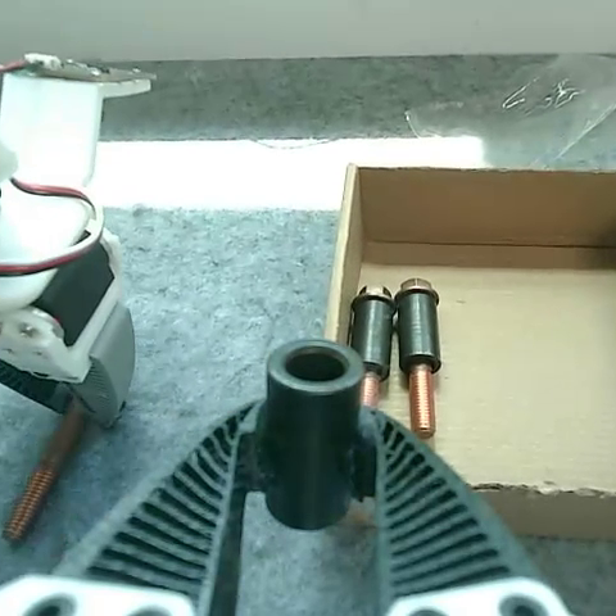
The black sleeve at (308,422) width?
Around 0.8in, I'd say.
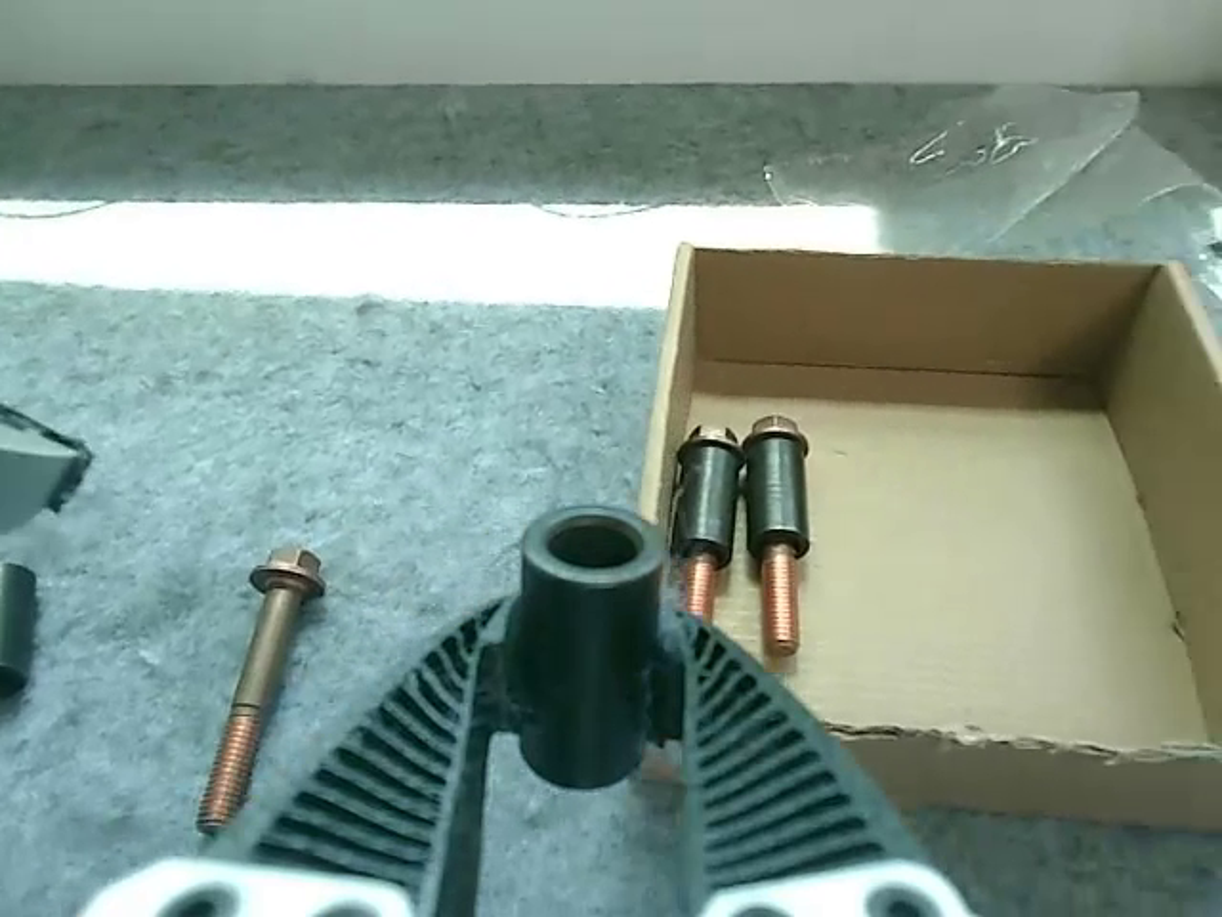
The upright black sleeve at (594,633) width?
Around 0.8in, I'd say.
